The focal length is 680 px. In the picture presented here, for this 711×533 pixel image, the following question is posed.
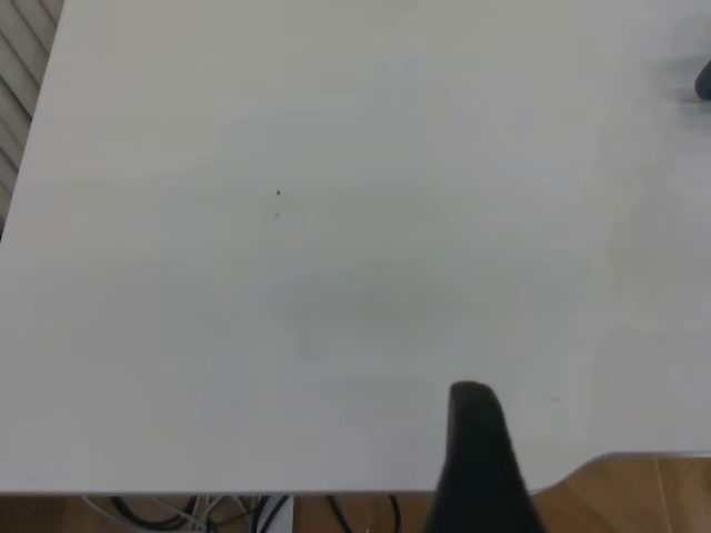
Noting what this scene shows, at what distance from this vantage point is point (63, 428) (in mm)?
466

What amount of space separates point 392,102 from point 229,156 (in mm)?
145

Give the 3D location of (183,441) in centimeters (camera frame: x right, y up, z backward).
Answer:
(-12.0, -11.2, -46.0)

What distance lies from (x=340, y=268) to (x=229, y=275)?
84 millimetres

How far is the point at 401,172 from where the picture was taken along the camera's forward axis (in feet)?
1.80

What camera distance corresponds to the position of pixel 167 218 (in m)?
0.54

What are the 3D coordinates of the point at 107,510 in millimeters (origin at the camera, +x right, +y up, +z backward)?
(-508, -470, -1367)

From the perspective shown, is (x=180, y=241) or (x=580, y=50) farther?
(x=580, y=50)

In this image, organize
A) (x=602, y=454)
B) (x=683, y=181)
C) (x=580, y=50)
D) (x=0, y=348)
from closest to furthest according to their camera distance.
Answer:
(x=602, y=454), (x=0, y=348), (x=683, y=181), (x=580, y=50)

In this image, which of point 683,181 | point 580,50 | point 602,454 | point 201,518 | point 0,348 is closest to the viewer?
point 602,454

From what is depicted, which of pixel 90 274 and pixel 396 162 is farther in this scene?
pixel 396 162

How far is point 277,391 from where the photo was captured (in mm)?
472

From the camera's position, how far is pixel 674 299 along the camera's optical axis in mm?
493

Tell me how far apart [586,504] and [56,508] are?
102.8cm

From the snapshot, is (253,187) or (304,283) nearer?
(304,283)

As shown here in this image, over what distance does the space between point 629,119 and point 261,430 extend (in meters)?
0.38

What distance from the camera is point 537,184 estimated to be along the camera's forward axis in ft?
1.77

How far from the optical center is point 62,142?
0.57 meters

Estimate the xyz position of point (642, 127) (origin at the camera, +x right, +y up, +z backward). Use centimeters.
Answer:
(22.8, 12.1, -56.0)

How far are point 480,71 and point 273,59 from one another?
0.18 metres

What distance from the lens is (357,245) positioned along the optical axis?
0.52 metres

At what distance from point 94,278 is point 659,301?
0.41 metres

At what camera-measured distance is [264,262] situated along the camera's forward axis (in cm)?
51.7
